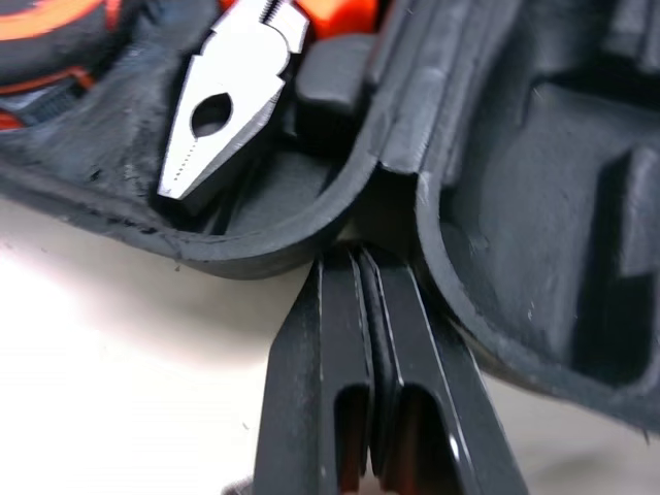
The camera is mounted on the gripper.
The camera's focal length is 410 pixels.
> Any idea how far the pliers seen at <222, 103> is from the surface at <516, 132>, in mm? No need to be exact.
75 mm.
> How far away from the viewer does the pliers seen at <222, 103> sit, in mm? No need to be exact.
90 mm.
> For this image, determine the depth of the surface at <381, 41>. Report lengths in mm. No need to be exact.
86 mm.
> what depth is the surface at <432, 21> at
Report lengths in mm. No need to be exact.
85 mm.
> From the camera's point of view, is the surface at <413, 144> or the surface at <516, 132> farther away?
The surface at <516, 132>.
